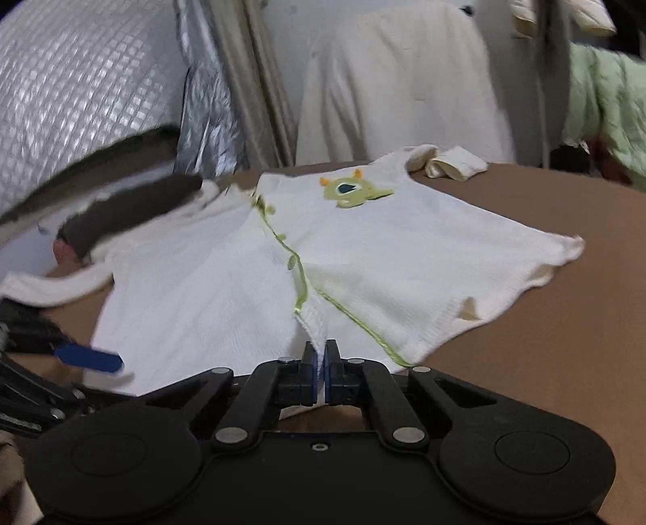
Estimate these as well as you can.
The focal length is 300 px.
<question>Calculate the distance from the surface at (239, 162) to the surface at (86, 130). (in m)</question>
<answer>0.766 m</answer>
<question>How far does the camera sit from the surface at (448, 384)? (in m)</question>
<answer>0.082 m</answer>
<question>If I'm looking through this camera, how far away is the surface at (146, 317)? (in m)</question>
<answer>0.301 m</answer>
